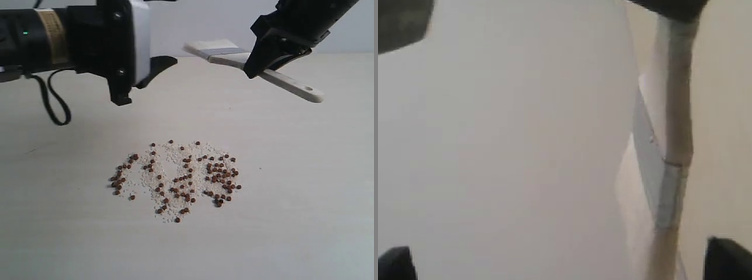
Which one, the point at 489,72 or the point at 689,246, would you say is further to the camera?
the point at 489,72

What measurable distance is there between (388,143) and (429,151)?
4.1 cm

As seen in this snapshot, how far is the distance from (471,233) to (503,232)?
0.034 m

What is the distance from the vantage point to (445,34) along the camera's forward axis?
605 mm

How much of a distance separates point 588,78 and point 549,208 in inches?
7.66

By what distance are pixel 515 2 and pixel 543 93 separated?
0.469 feet

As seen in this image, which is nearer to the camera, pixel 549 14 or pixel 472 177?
pixel 472 177

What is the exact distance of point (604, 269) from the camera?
0.536 m

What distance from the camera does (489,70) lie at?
0.603m

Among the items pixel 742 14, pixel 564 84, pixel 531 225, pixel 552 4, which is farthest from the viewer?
pixel 552 4

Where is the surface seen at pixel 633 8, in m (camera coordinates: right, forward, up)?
(0.096, 0.714, 0.185)

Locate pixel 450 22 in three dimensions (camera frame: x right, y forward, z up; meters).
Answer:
(-0.141, 0.618, 0.144)

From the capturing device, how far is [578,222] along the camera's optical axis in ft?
1.807

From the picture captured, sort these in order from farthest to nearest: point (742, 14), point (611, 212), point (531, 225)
point (611, 212) → point (531, 225) → point (742, 14)

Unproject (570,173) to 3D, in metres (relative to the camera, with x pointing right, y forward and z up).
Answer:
(0.006, 0.575, -0.039)

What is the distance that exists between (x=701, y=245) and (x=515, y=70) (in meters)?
0.296

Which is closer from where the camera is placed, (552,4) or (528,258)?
(528,258)

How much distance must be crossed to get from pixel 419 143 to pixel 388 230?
0.320ft

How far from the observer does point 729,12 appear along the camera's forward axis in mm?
503

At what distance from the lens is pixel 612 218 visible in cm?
56.9

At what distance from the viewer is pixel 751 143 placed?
457 mm

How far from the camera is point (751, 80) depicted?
0.463 meters

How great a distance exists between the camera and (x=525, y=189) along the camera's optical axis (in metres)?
0.545
